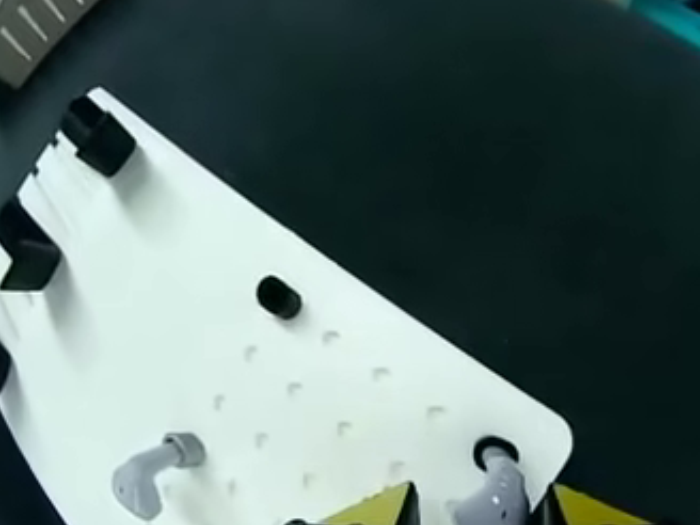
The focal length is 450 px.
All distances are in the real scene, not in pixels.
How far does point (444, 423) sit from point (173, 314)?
10.3 cm

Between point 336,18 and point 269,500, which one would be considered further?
point 336,18

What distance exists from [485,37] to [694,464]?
0.190m

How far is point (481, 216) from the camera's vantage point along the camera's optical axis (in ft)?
0.483

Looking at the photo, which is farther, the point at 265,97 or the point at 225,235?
the point at 265,97

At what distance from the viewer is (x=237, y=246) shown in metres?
0.159

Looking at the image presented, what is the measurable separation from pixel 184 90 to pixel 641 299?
22.5 centimetres

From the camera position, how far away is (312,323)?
14.2 centimetres

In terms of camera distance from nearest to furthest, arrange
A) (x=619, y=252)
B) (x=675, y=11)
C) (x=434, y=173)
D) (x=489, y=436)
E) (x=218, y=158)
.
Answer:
(x=489, y=436), (x=619, y=252), (x=434, y=173), (x=218, y=158), (x=675, y=11)

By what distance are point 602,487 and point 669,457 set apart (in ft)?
0.082

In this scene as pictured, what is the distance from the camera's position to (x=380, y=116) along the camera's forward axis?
171 mm

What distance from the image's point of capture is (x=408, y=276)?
146 mm

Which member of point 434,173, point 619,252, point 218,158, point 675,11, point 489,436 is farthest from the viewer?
point 675,11

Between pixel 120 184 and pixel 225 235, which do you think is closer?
pixel 225 235

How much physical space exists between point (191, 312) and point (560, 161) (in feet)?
0.469

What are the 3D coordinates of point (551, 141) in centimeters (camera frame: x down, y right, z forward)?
(-4.7, 7.2, 15.1)

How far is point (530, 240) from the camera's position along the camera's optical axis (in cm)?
14.0

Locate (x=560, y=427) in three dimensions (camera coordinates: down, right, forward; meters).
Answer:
(0.048, 0.059, 0.113)

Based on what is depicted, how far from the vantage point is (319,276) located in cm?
14.7

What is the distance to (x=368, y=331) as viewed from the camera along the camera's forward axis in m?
0.137

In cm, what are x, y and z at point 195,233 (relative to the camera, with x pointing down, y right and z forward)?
(-1.2, -6.0, 16.6)

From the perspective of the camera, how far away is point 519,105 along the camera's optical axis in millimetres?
160

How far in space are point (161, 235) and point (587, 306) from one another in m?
0.160
